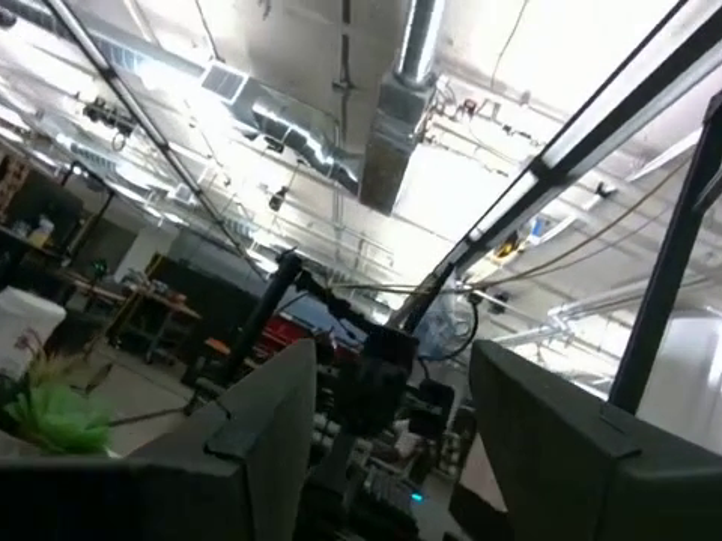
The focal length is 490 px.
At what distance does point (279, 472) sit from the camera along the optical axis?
72 millimetres

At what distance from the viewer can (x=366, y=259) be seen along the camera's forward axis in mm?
5784

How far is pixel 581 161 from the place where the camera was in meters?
2.035

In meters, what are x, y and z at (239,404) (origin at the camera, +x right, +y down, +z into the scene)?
(-0.018, 0.020, 0.072)

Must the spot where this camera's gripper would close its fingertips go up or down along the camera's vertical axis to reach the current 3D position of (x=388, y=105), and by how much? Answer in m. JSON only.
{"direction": "up", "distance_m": 1.019}

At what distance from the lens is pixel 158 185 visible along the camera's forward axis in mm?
5313

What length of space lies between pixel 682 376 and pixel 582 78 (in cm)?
257.9

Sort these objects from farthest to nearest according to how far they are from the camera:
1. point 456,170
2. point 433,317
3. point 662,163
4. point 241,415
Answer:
point 456,170 > point 662,163 > point 433,317 > point 241,415

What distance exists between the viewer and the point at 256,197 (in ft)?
18.503

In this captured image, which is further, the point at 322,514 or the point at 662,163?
the point at 662,163

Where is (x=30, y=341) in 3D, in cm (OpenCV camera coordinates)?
(-233.4, 50.6, 335.4)

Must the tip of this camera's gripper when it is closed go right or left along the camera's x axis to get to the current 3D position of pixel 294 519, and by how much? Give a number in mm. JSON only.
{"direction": "left", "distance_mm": 19}

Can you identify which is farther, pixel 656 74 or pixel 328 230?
pixel 328 230

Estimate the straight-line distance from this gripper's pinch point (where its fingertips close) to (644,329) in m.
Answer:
0.795

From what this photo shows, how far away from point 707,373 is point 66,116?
20.757 ft

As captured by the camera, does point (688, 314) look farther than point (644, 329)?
Yes

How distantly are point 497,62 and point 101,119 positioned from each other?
13.561 feet

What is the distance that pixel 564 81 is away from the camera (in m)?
2.669

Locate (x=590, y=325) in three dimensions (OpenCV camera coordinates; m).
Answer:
(2.296, 0.553, 4.915)

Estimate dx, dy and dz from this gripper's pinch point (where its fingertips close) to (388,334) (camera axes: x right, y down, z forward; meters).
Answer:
(0.025, 0.056, 0.471)

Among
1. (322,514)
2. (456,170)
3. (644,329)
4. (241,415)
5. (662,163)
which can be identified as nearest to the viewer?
(241,415)

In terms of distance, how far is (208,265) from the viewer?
5427 millimetres

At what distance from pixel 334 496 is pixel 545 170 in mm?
1906

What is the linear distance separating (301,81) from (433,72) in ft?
4.338

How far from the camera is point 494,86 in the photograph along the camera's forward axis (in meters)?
2.918

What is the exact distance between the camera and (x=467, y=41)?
2.707 metres

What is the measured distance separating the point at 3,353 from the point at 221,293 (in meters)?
2.326
